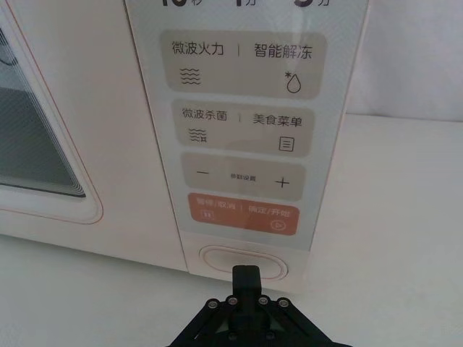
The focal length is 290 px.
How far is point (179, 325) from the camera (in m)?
0.195
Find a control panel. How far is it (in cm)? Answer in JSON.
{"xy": [242, 130], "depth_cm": 11.8}
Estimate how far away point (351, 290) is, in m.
0.211
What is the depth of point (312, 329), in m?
0.122
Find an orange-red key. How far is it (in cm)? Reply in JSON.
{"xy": [244, 214], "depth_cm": 15.1}
